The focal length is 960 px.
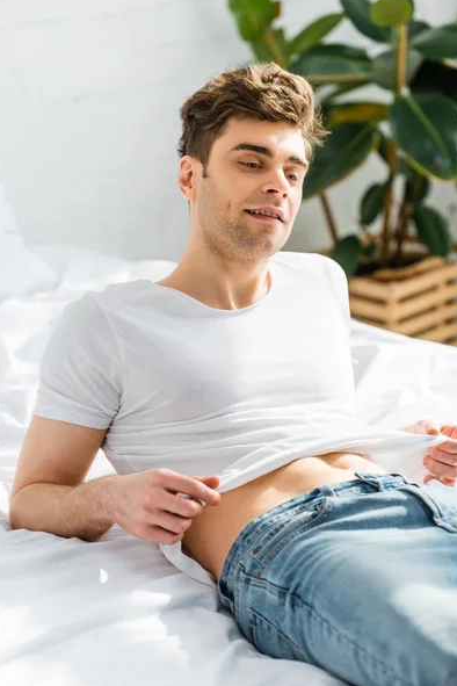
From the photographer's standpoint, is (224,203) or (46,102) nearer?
(224,203)

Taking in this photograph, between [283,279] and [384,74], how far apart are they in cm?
139

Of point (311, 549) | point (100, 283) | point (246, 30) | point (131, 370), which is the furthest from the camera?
point (246, 30)

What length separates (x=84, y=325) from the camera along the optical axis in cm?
121

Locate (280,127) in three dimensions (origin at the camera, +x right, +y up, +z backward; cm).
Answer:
(7, 30, -133)

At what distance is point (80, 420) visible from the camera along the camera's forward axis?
1.19 metres

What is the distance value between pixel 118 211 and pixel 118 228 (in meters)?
0.04

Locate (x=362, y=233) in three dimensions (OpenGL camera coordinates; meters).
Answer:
(0.45, 0.37, -3.24)

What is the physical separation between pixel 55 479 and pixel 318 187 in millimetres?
1632

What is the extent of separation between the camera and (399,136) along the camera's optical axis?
96.9 inches

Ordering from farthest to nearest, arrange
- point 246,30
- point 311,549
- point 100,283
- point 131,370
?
1. point 246,30
2. point 100,283
3. point 131,370
4. point 311,549

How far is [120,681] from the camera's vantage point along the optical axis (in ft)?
3.11

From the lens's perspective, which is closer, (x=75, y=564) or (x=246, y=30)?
(x=75, y=564)

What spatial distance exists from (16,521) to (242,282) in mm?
447

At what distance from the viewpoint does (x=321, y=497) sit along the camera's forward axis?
1.09m

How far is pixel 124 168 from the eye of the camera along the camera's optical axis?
8.65 ft

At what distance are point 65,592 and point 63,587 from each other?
16mm

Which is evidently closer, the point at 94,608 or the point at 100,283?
the point at 94,608

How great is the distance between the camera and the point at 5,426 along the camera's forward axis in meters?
1.57

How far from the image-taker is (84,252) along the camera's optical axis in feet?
7.66

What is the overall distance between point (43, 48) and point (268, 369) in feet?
4.73

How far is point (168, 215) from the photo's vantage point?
9.07ft

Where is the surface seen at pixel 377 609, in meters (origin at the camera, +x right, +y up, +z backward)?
(0.14, -0.25, -0.92)
